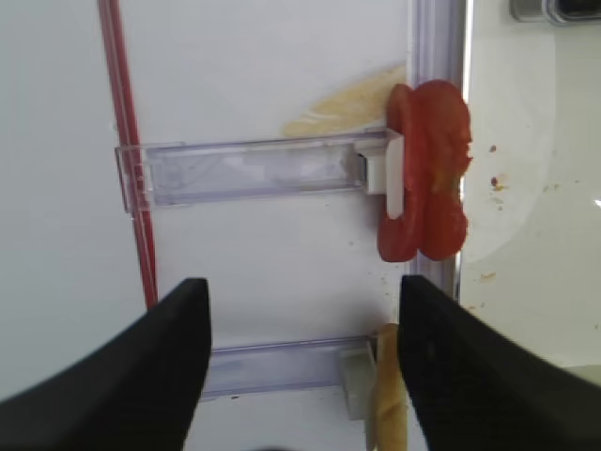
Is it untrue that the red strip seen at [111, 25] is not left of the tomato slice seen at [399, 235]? yes
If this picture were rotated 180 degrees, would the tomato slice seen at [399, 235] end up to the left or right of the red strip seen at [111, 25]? left
